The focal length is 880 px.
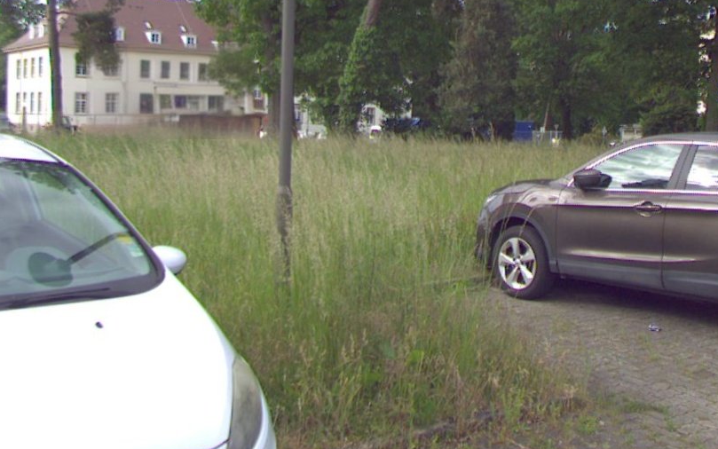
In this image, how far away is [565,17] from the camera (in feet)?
211

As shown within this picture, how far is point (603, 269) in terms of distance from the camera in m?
7.58

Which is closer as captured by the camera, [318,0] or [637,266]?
[637,266]

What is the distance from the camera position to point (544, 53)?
2256 inches

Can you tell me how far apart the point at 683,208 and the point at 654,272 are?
0.59 metres

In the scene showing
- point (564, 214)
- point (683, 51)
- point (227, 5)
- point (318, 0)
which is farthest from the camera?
point (683, 51)

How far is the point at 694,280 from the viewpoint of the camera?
22.7 feet

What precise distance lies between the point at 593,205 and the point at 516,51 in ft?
177

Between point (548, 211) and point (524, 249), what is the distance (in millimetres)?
509

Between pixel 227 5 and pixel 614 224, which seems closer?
pixel 614 224

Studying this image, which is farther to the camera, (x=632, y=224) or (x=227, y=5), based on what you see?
(x=227, y=5)

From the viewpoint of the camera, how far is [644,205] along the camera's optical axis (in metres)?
7.17

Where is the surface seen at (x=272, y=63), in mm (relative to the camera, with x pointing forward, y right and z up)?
(33127, -3236, 5861)

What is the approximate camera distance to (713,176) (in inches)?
284

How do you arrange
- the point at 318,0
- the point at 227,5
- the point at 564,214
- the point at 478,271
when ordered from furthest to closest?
1. the point at 227,5
2. the point at 318,0
3. the point at 478,271
4. the point at 564,214

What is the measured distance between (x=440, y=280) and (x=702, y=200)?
2.63m

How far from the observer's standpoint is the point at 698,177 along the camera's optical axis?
7.16 m

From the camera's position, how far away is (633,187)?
7311 mm

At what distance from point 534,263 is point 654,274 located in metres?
1.34

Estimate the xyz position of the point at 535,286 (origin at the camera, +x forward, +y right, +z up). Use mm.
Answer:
(8224, 1659, -551)

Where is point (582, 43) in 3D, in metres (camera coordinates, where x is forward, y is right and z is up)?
(59.20, 15.48, 12.02)

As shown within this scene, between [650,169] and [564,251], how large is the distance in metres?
1.68

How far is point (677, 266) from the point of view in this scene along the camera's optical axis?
7022 millimetres
